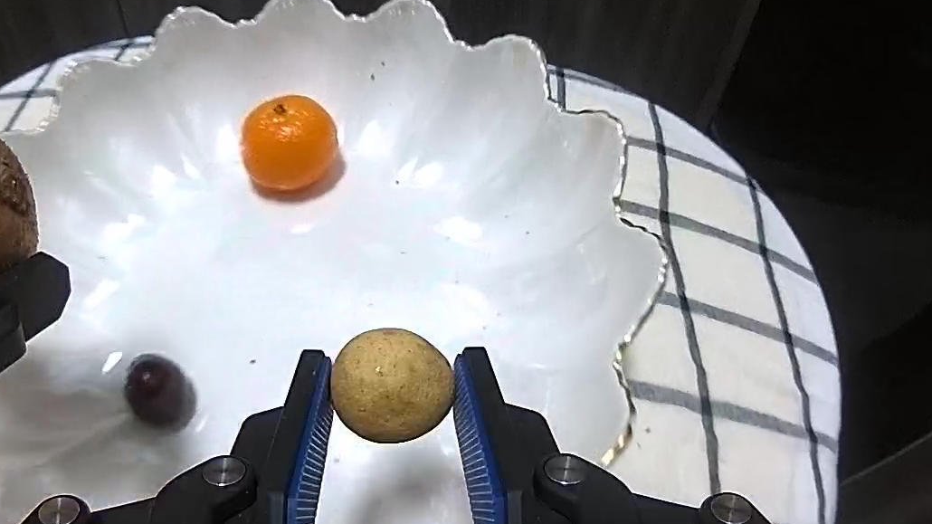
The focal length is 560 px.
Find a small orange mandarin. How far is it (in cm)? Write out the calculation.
Position in the image: (290, 141)
Opposite edges: (241, 157), (338, 137)
Size in pixels = sqrt((338 - 241)^2 + (157 - 137)^2) = 99 px
Actual size ≈ 4.7 cm
Distance from the camera = focal length * actual size / size in pixels = 560 * 4.7 / 99 = 26.6 cm
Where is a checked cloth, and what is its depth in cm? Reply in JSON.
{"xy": [727, 320], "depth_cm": 23.3}
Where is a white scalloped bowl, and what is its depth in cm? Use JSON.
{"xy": [474, 176], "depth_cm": 26.0}
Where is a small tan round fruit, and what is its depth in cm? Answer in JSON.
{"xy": [393, 385], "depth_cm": 10.4}
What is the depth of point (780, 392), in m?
0.207
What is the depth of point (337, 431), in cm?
19.9
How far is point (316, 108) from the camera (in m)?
0.258
